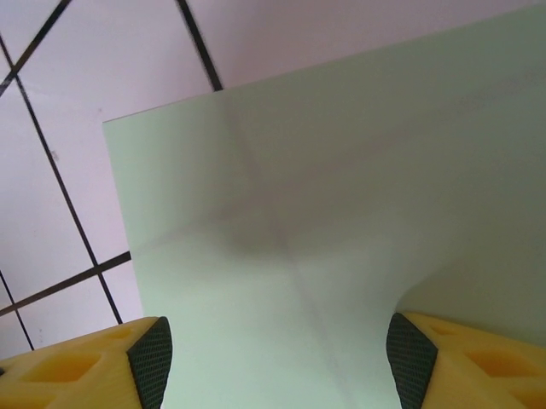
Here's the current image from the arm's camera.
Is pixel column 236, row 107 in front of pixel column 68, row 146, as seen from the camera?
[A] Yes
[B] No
A
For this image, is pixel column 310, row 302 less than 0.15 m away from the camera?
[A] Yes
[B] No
A
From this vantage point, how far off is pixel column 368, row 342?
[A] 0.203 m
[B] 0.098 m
B
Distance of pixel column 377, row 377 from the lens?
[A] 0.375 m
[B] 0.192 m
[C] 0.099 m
C
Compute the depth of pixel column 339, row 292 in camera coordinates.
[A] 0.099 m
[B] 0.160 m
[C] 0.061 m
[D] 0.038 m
A
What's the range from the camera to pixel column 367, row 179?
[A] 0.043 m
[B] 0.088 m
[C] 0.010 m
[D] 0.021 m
B
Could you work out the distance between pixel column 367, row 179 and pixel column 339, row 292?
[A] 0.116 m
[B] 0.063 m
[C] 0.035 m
C
